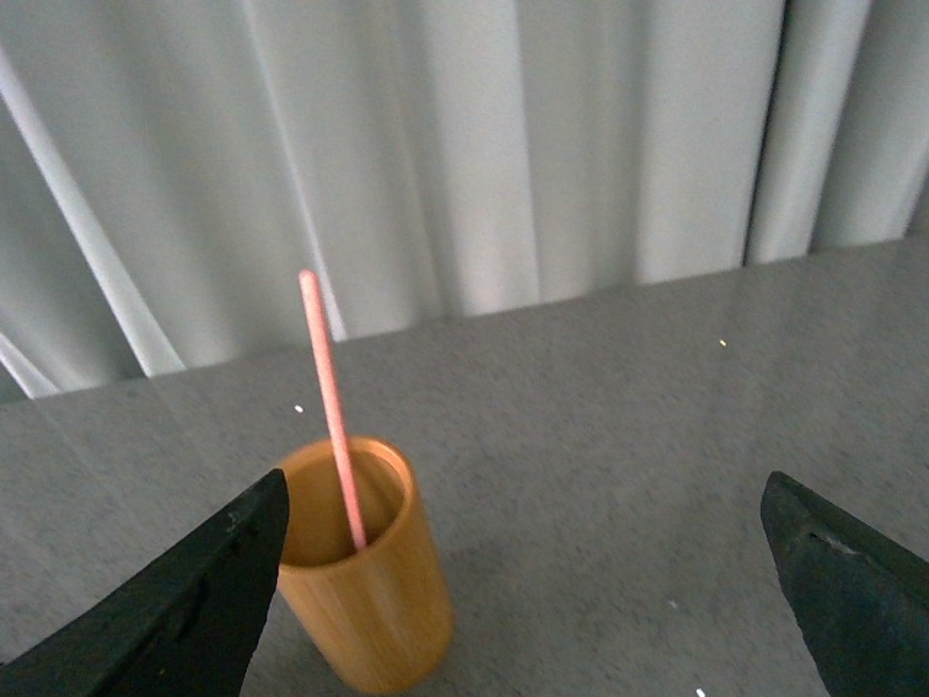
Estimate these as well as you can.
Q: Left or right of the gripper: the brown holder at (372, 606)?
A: left
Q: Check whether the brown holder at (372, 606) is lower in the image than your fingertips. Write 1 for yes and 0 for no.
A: 1
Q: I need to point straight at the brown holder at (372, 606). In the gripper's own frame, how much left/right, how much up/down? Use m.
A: left by 0.052 m, down by 0.168 m
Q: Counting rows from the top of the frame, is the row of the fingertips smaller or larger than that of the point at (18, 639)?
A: smaller
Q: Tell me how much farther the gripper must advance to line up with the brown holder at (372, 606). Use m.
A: 0.100 m
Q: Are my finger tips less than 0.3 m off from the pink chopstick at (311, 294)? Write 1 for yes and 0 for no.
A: 1
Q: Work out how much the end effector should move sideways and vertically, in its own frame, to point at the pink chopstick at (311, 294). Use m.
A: left by 0.084 m, down by 0.046 m
